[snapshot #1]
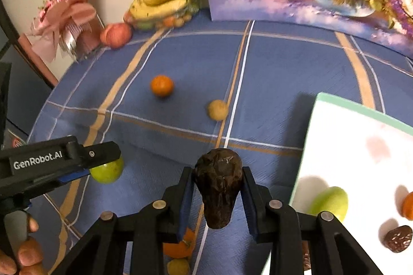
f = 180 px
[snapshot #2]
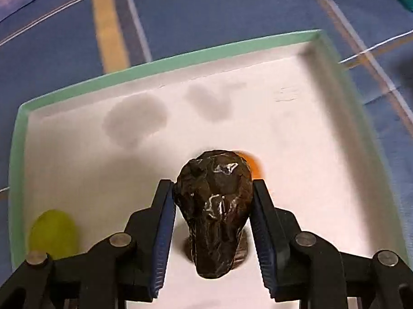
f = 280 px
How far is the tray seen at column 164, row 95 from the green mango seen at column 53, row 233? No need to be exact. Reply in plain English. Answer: The tray seen at column 164, row 95 and the green mango seen at column 53, row 233 are 147 mm apart.
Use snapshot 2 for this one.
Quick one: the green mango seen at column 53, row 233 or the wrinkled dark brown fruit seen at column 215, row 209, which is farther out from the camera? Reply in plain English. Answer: Of the wrinkled dark brown fruit seen at column 215, row 209 and the green mango seen at column 53, row 233, the more distant from the viewpoint is the green mango.
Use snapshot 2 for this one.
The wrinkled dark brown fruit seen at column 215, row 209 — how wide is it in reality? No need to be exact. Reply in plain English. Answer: Measured across, the wrinkled dark brown fruit seen at column 215, row 209 comes to 25 mm.
